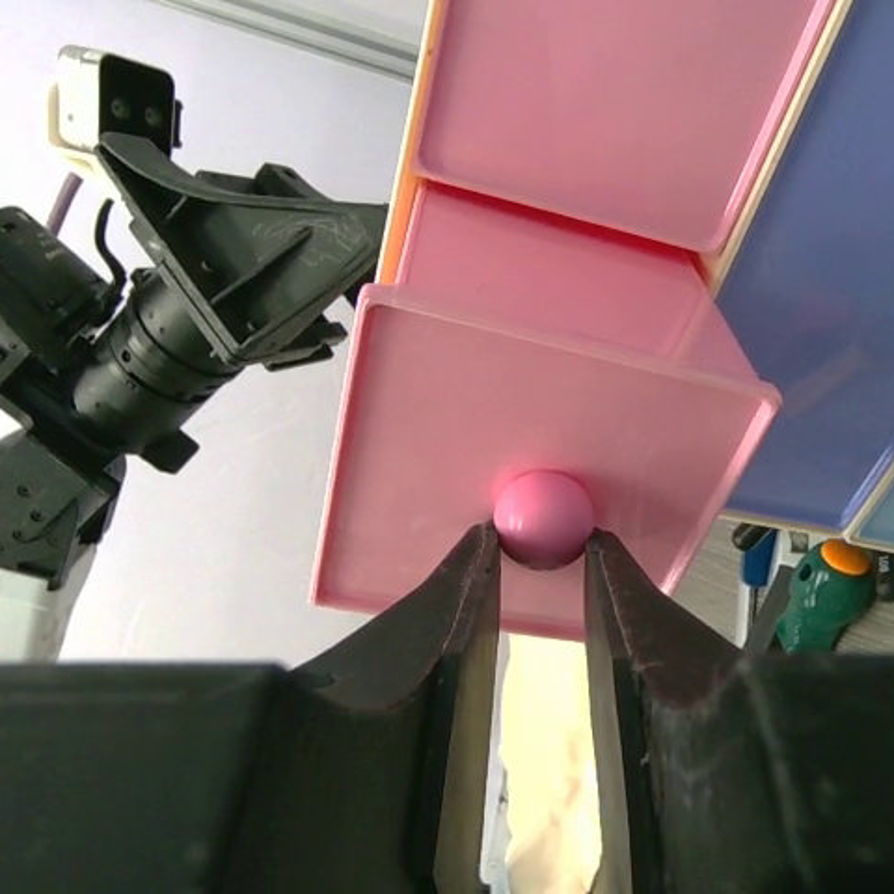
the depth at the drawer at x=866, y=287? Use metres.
0.186 meters
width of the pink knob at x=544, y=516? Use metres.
0.019 meters
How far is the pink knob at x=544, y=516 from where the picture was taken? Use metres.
0.134 meters
